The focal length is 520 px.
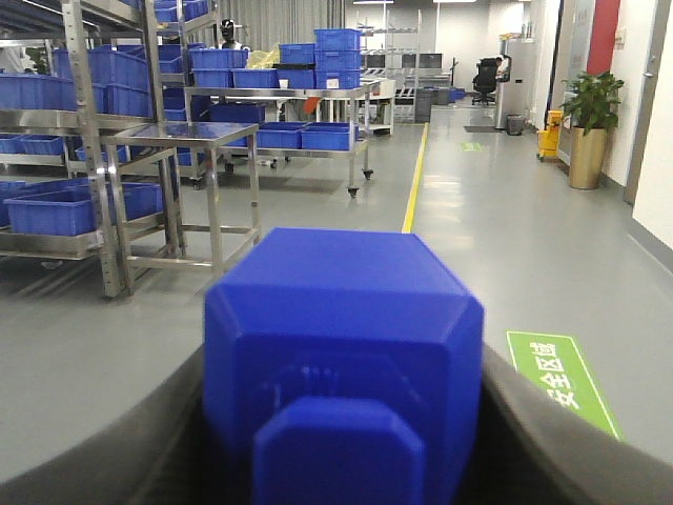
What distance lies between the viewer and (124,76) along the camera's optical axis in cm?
263.5

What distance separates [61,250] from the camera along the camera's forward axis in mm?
2310

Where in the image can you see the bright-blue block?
[343, 359]

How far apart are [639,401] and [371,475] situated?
2.068 meters

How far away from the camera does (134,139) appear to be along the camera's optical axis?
7.412 feet

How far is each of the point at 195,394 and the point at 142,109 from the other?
2962 millimetres

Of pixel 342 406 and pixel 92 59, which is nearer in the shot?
pixel 342 406

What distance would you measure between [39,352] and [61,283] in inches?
28.04

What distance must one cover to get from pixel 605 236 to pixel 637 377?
1741mm

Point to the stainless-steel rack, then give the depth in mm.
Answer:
(93, 159), 2274 mm

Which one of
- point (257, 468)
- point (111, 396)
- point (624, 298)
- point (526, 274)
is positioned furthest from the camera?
point (526, 274)

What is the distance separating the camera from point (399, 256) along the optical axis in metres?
0.106

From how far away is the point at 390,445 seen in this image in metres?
0.070

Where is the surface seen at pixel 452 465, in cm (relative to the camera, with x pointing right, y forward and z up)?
(1.8, 8.3, -3.6)

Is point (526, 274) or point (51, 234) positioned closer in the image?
point (51, 234)

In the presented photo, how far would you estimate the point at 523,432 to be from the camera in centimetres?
7.7

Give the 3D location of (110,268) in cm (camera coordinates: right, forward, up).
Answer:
(-105.7, 245.8, -15.6)

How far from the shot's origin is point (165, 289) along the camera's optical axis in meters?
2.628

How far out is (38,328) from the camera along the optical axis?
2248mm
